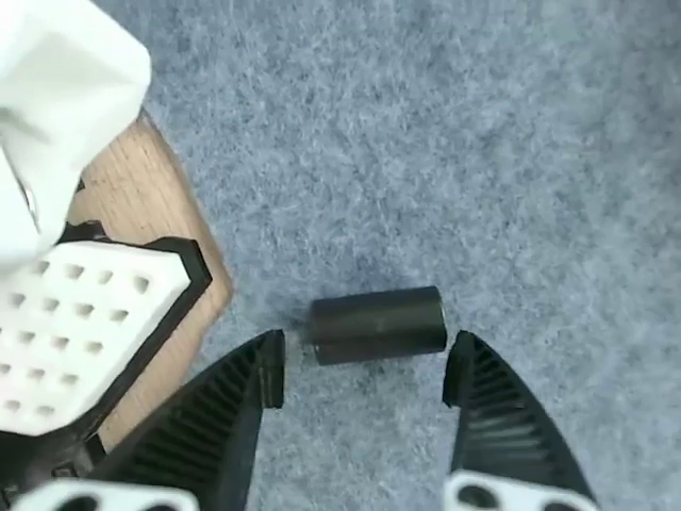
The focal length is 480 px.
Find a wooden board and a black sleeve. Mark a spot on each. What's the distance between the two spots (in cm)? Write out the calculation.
Wooden board: pixel (139, 213), depth ≈ 13.9 cm
Black sleeve: pixel (378, 325), depth ≈ 12.2 cm
Gap in the image plane ≈ 7.3 cm
Depth gap = 13.9 - 12.2 = 1.7 cm
Straight-line distance = sqrt(gap in the image plane^2 + depth gap^2) = sqrt(7.3^2 + 1.7^2) = 7.5 cm
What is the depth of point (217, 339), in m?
0.138
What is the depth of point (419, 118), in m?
0.131
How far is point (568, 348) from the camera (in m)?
0.134
